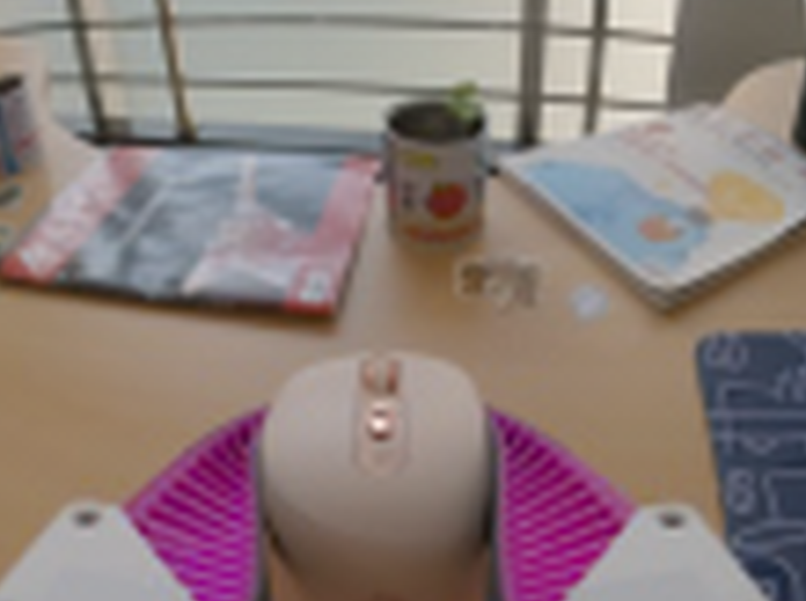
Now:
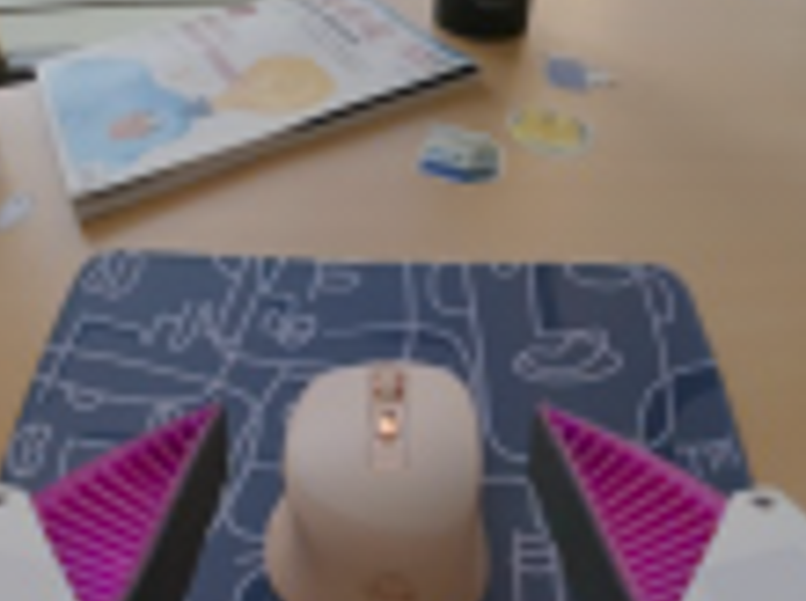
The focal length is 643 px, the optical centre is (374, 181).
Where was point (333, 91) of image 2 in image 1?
[785, 206]
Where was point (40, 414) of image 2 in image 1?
[735, 462]
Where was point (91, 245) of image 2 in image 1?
[678, 329]
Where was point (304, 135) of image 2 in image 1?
[781, 240]
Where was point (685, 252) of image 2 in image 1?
out of view
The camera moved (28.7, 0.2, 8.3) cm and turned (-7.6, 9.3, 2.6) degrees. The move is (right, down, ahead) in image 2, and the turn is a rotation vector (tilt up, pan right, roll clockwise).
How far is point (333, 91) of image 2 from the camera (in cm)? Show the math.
Same point in image 1: (785, 206)
Lens distortion: too large to triangulate
Depth by eye ≈ 41.5 cm
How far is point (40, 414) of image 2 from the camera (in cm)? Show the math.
Same point in image 1: (735, 462)
Lens distortion: too large to triangulate
Depth by eye ≈ 23.1 cm
